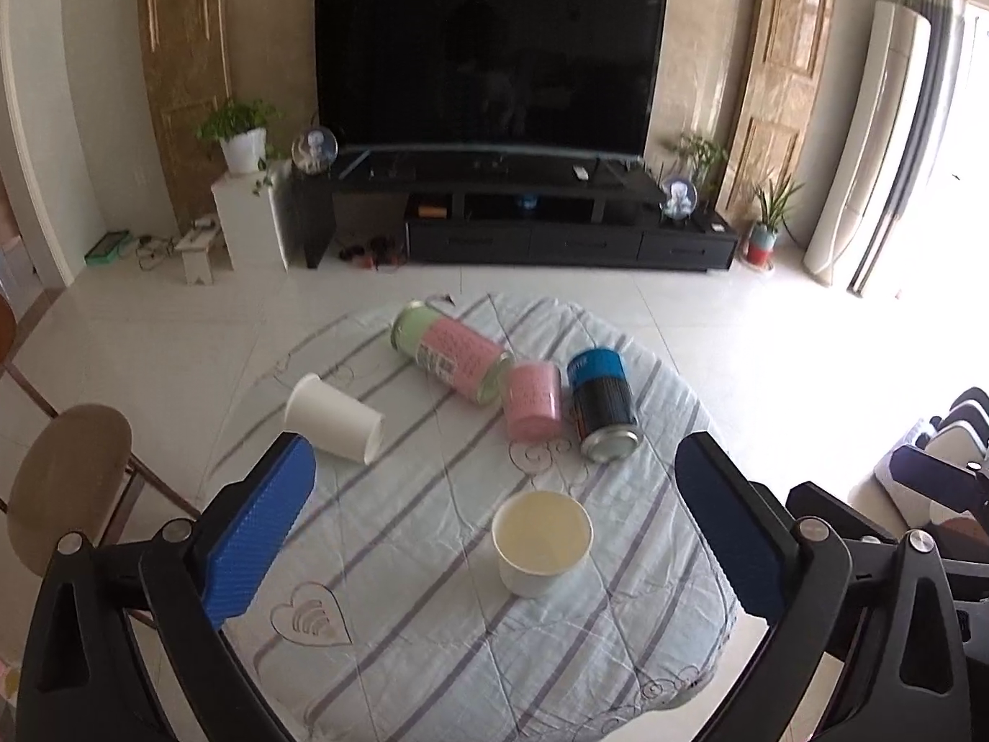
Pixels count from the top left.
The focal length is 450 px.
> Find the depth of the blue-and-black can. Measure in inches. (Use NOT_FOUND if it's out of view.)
16.5
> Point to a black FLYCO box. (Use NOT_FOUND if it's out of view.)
NOT_FOUND
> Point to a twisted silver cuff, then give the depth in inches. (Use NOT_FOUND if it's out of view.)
NOT_FOUND
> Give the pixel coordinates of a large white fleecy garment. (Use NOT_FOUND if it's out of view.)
NOT_FOUND
